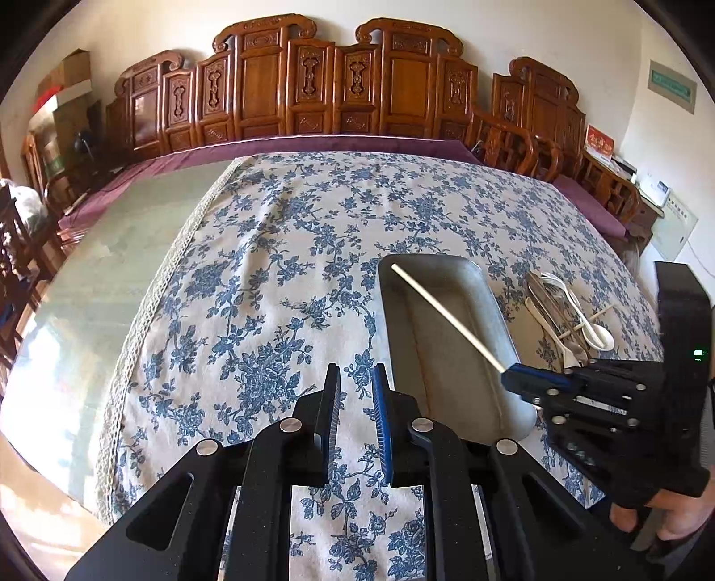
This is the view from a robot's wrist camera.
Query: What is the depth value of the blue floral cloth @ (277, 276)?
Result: 33.9 cm
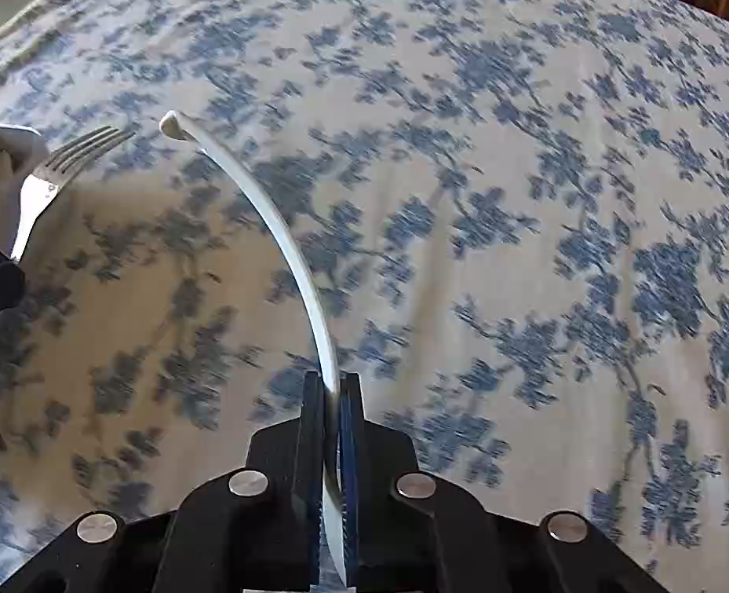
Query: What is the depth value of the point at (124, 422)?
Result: 20.2 cm
